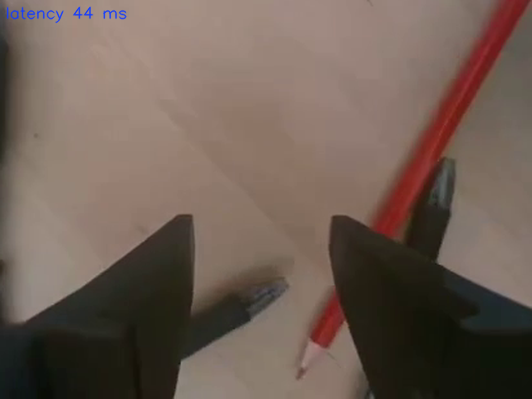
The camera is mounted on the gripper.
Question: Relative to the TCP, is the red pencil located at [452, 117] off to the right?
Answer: yes

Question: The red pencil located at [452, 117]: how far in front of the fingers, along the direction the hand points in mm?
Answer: around 40 mm

